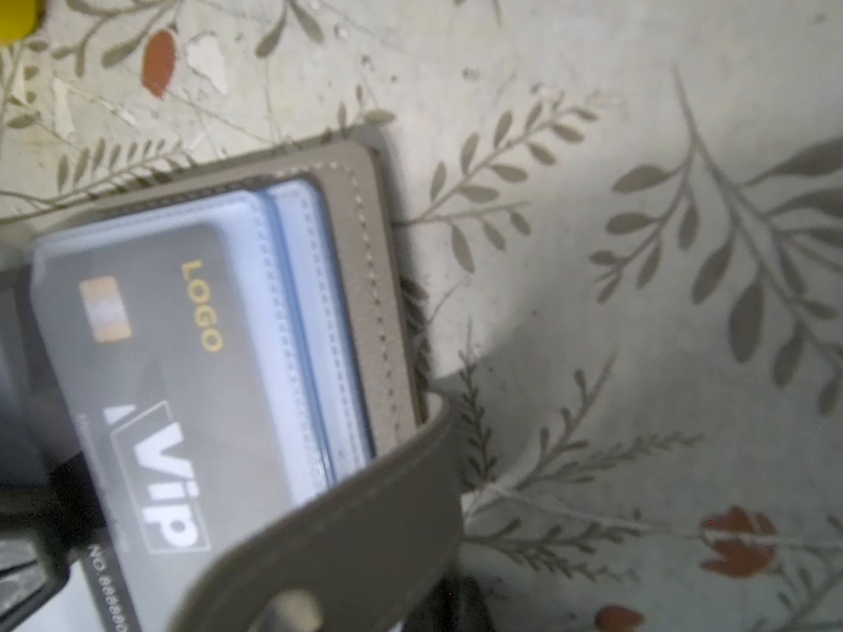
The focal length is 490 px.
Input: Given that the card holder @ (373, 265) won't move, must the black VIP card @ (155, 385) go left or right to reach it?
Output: right
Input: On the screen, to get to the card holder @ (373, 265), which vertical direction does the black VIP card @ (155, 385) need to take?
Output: up
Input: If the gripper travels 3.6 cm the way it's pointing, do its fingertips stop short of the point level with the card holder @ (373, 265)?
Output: No
